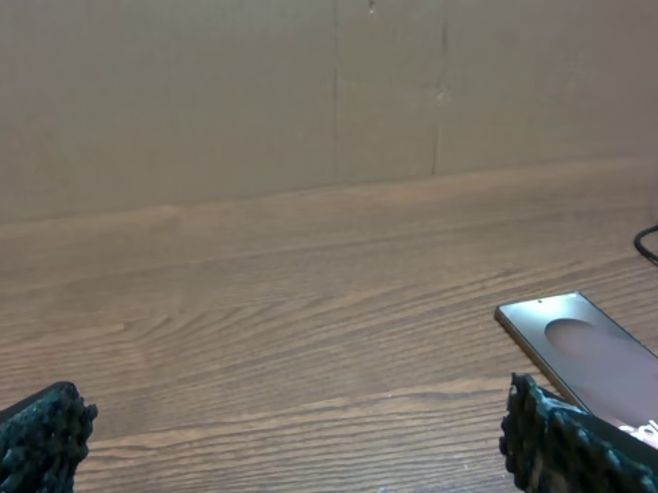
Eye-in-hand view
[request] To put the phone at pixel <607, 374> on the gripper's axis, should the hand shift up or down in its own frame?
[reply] down
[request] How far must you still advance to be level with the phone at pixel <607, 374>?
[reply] 0.166 metres
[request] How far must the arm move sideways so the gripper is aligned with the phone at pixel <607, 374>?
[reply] 0.214 metres right
